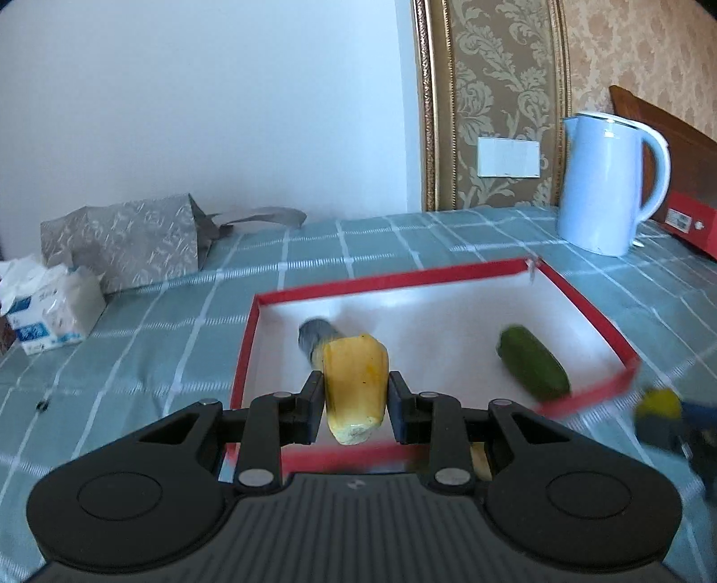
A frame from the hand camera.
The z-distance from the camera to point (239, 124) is 24.7 in.
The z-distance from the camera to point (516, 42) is 20.6 in.
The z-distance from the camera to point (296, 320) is 13.2 in.
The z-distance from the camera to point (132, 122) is 22.2 in.
